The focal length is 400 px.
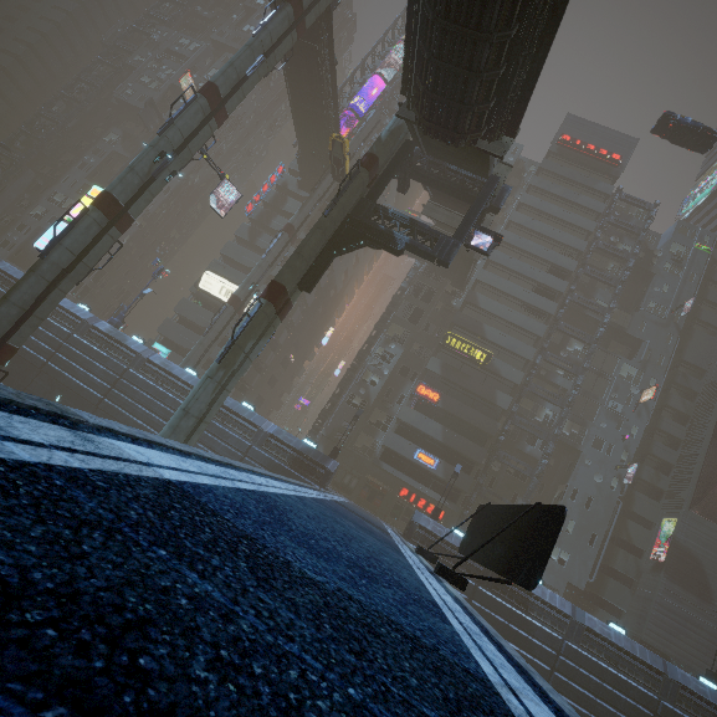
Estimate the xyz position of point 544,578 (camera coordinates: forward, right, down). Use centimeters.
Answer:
(3640, 1741, 2060)

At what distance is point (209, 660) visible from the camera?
1.13 m

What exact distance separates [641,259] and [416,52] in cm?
4442

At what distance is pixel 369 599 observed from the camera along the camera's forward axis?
3.04m

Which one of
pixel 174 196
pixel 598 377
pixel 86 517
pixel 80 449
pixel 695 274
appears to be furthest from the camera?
pixel 174 196

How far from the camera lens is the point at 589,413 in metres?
41.8

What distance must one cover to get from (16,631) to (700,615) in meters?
49.9

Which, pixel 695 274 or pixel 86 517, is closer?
pixel 86 517

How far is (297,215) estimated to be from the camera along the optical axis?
39331 millimetres

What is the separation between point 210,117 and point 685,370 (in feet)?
173

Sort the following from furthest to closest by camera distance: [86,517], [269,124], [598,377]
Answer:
[269,124] → [598,377] → [86,517]

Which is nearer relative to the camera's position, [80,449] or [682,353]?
[80,449]

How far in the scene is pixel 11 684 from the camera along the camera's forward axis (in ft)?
2.36

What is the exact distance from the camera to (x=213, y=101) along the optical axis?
23.9m

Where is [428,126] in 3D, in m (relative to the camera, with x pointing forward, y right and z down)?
(18.04, 3.10, -10.28)

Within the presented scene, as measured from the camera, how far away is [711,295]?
157 ft

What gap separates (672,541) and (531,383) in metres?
18.6

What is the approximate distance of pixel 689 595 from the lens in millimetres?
34329

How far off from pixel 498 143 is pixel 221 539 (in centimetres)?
2105

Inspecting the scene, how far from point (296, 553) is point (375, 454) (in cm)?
3872

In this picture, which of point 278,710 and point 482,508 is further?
point 482,508

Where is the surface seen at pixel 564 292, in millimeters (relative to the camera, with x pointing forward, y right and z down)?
(45966, 23725, -7470)

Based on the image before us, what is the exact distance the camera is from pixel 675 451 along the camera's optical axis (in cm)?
4153
